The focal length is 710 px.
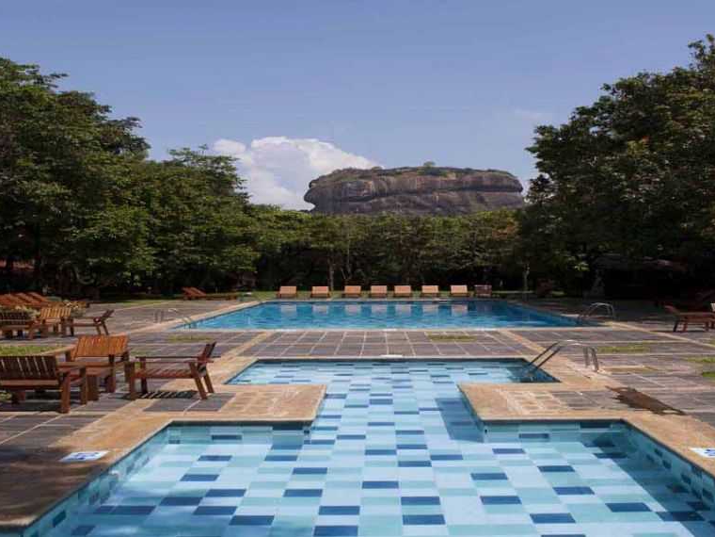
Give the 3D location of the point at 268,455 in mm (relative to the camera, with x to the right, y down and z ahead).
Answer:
(-805, 1696, 6495)

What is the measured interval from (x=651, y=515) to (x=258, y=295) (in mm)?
31078

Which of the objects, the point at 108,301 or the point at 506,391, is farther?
the point at 108,301

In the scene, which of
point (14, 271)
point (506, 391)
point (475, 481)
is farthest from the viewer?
point (14, 271)

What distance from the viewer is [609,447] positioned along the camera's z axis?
6.53m

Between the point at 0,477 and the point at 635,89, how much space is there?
76.2 ft

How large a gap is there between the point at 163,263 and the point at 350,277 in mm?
12046

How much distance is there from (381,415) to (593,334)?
331 inches

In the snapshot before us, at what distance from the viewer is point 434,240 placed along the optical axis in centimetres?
3782

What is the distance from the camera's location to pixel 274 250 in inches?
1526

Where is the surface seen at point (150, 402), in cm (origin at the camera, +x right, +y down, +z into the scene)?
(-225, 146, 782)

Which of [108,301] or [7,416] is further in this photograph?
[108,301]

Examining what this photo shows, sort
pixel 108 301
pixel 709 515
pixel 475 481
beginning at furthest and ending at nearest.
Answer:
pixel 108 301 > pixel 475 481 > pixel 709 515

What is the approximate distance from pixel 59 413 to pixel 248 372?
386 cm

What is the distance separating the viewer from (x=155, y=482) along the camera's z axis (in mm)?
5811

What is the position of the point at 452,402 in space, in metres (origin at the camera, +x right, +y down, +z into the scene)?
(1.17, 1.63, 8.64)

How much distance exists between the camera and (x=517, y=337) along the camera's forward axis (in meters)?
14.6

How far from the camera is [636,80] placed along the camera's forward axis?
2353 centimetres

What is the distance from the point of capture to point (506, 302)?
28.6 m

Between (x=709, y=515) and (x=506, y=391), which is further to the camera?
(x=506, y=391)

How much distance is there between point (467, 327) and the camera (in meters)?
19.2

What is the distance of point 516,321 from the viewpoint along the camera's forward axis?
21.6 metres

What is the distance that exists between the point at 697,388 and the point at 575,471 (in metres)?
3.19
